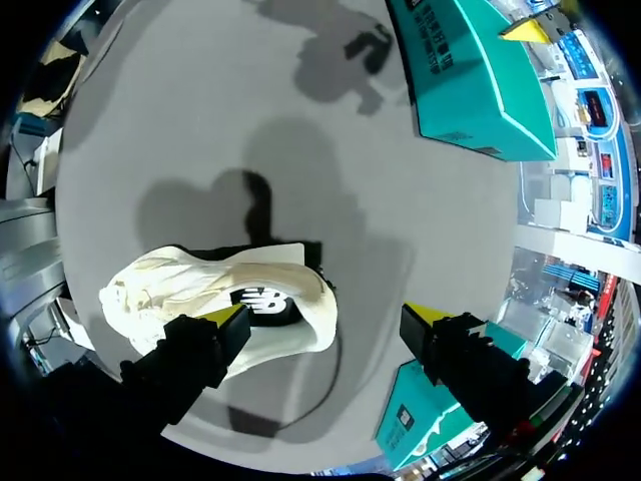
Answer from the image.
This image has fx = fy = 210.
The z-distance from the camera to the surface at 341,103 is 23.1 centimetres.
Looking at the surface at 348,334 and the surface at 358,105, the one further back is the surface at 348,334.
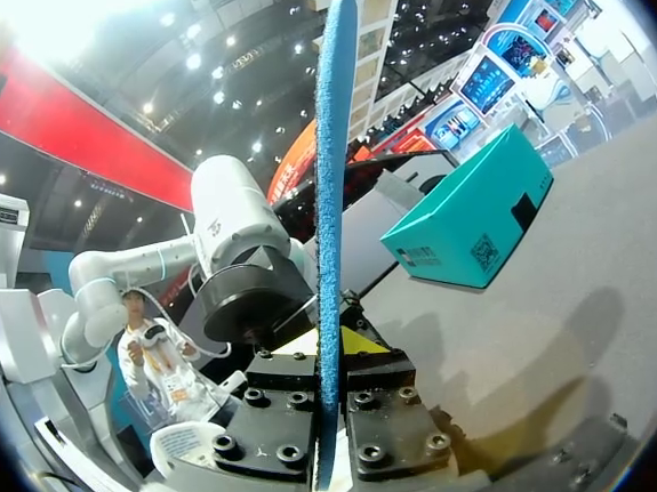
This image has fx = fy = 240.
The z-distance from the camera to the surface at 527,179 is 30.9 centimetres.
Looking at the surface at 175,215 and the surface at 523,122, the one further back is the surface at 175,215.
